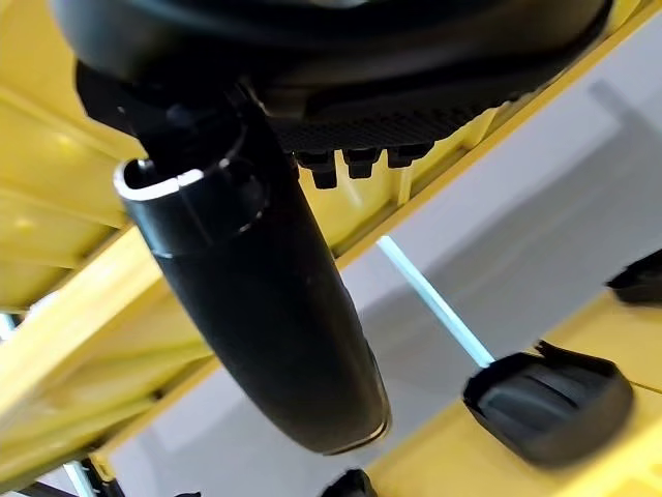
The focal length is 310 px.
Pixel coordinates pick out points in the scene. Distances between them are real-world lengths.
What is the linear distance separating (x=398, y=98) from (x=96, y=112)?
0.192ft

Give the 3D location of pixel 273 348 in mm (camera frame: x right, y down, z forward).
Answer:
(-13, 21, 73)

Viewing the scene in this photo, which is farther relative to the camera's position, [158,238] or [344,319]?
[344,319]

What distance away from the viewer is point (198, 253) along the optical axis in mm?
61

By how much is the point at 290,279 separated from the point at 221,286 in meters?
0.014

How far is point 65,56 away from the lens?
0.207 meters

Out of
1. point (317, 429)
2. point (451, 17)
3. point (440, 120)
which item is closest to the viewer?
point (451, 17)

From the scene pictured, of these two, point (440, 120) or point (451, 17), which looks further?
point (440, 120)

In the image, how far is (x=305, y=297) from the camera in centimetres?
7.2

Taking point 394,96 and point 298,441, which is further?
point 298,441

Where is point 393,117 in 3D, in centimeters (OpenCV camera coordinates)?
(1.4, -3.2, 7.0)

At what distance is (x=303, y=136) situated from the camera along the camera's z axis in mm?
77

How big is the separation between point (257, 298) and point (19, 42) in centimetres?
26.7

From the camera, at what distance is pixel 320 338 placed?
3.00 inches

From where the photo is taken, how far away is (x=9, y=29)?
18.6 cm

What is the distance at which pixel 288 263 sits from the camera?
0.067 m

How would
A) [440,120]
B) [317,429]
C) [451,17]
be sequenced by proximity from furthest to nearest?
[317,429]
[440,120]
[451,17]

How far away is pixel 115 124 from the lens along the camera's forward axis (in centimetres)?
6.1

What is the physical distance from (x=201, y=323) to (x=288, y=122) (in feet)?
0.159

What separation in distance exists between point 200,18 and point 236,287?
0.045m

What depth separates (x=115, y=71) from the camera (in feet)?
0.177

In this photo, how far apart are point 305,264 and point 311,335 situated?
18mm

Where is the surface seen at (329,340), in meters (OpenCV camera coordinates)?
(0.000, 0.020, 0.078)
